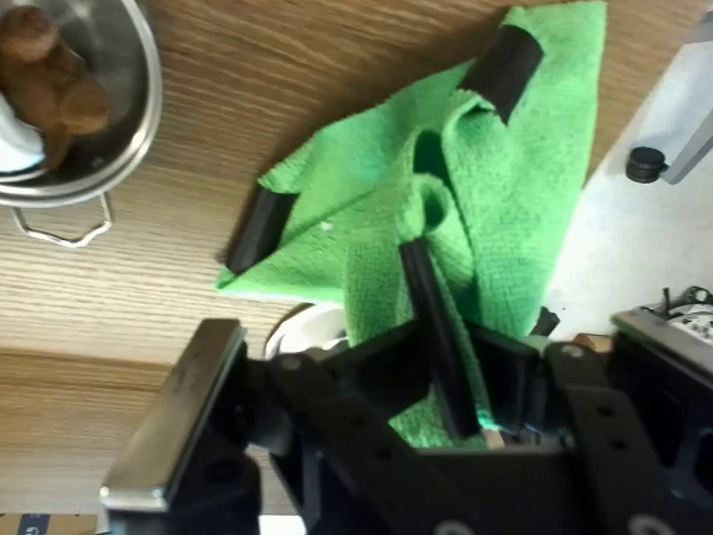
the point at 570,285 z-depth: 133.2 centimeters
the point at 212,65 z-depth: 20.4 centimeters
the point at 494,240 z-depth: 16.0 centimeters
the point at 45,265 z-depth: 24.5 centimeters
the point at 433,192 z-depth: 15.1 centimeters
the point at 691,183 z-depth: 117.7 centimeters
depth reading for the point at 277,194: 23.9 centimeters
